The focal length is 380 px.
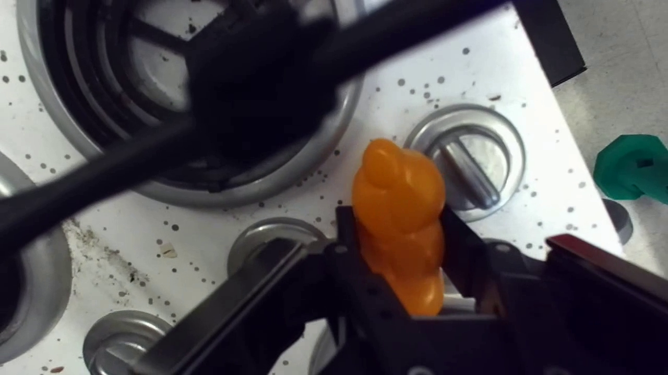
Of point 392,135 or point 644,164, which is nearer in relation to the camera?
point 392,135

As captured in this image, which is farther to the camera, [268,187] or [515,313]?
[268,187]

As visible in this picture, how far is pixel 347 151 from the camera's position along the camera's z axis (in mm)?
170

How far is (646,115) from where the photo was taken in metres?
0.742

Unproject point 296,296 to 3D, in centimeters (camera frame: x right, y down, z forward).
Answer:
(-1.1, 3.3, 11.5)

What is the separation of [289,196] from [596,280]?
119mm

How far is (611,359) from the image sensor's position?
103mm

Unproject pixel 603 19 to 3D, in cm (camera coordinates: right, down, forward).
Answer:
(48.6, -30.6, 69.1)

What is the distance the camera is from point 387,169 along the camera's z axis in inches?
5.55

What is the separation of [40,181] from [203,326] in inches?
5.56

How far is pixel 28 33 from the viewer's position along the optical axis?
148 mm

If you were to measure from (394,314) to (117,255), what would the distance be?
0.156m

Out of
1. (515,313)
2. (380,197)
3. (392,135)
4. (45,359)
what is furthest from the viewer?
(45,359)

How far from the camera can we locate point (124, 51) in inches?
6.12

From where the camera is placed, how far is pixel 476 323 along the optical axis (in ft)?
0.309

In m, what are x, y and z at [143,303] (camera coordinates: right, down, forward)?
(-0.097, 0.059, 0.196)

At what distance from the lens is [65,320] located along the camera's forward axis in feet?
0.658

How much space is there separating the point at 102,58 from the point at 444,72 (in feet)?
0.458

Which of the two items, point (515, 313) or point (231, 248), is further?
point (231, 248)

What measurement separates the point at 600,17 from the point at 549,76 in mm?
134

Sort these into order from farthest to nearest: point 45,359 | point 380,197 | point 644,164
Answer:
point 644,164, point 45,359, point 380,197

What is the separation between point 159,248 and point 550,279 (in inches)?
6.54

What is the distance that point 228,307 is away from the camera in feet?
0.315
